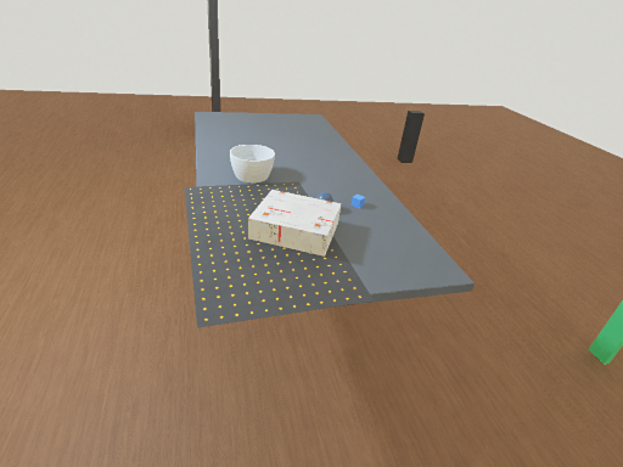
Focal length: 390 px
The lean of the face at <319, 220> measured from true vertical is 90°.
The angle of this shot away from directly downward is 58°.
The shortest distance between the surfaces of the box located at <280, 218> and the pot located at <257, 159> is 171 millimeters.
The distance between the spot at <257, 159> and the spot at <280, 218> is 483 millimeters.
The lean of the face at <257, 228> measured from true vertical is 0°.
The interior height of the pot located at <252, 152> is 84 millimeters.
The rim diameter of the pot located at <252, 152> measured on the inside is 150 millimeters.
